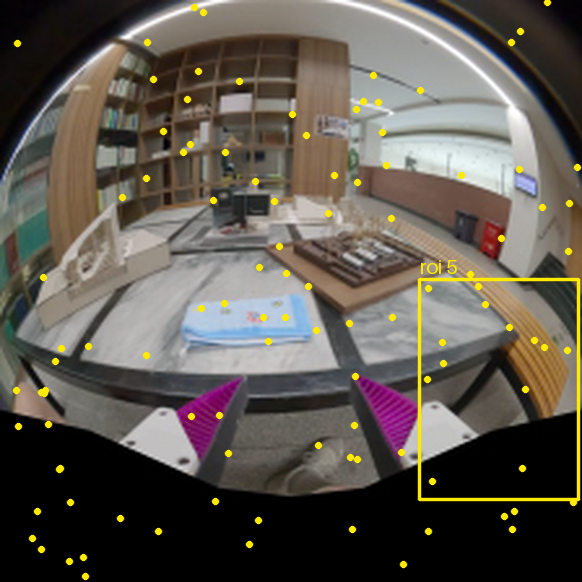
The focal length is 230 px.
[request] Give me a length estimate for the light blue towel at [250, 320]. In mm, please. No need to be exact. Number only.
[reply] 252
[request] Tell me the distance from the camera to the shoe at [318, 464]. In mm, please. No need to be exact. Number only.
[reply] 492
